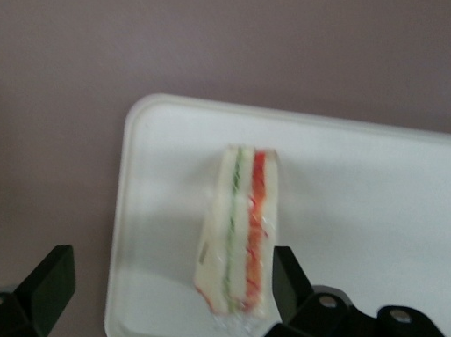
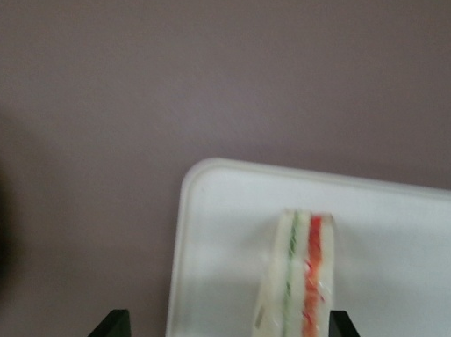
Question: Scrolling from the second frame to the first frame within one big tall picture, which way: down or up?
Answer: down

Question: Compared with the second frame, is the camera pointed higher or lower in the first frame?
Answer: lower

